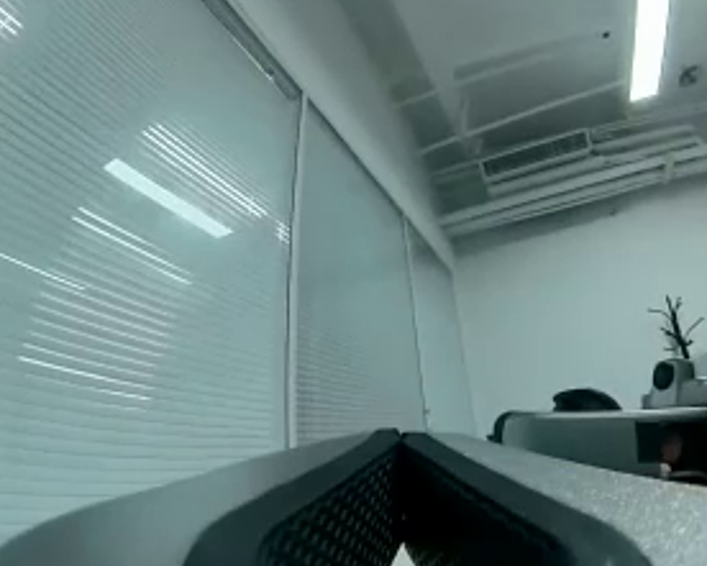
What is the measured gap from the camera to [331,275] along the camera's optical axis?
1.42 meters

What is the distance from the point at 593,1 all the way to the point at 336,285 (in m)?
2.49

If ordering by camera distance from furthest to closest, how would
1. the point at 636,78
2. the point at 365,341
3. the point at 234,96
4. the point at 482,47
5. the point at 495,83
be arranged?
the point at 495,83, the point at 482,47, the point at 636,78, the point at 365,341, the point at 234,96

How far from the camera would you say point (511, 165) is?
2.76 m

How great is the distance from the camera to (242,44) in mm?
1201

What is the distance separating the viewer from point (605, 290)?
2.77 metres

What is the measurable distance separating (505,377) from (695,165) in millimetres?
2420

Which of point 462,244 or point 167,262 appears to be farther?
point 462,244

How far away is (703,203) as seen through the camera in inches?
99.33

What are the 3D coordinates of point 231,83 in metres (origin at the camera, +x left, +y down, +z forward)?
(0.403, -0.625, 1.121)

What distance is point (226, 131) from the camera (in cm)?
106.8

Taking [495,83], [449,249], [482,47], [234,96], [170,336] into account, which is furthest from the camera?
[449,249]

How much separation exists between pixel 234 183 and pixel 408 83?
86.30 inches

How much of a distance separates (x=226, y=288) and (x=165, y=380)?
0.29 metres

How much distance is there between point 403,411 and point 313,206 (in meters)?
0.98

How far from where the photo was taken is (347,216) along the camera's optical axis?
1.66 m

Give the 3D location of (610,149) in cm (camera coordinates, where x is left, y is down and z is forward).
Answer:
(-213.4, -108.8, 264.1)

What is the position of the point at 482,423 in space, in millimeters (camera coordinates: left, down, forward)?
(-983, 1125, 2844)

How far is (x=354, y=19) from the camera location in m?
2.22

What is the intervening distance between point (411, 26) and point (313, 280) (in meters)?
1.90

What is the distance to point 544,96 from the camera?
264.2 centimetres

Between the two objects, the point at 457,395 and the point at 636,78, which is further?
the point at 457,395
